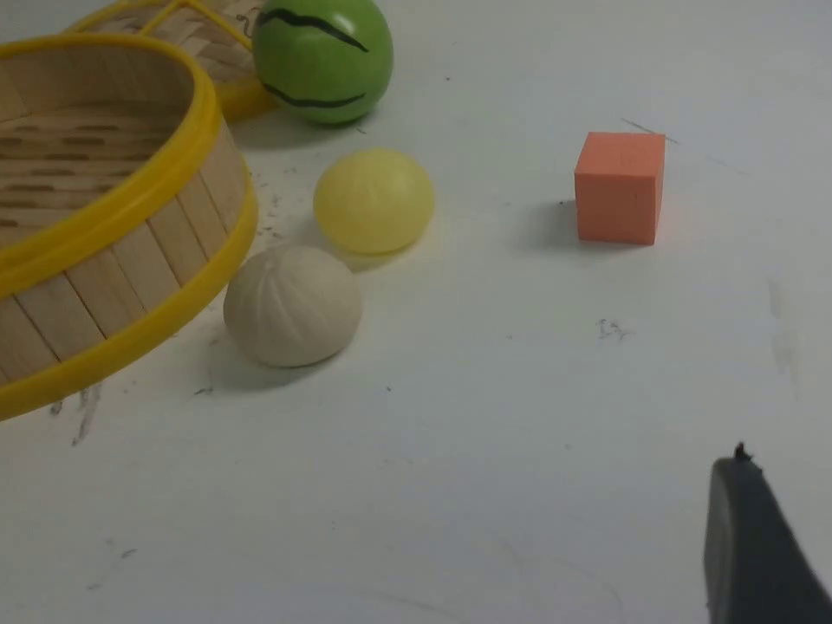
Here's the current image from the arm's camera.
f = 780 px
From the viewpoint of this photo, the matte orange cube is 33 cm away.
From the viewpoint of this photo, the green striped watermelon ball is 41 cm away.
From the viewpoint of this photo, the wide round bamboo steamer basket is 30 cm away.
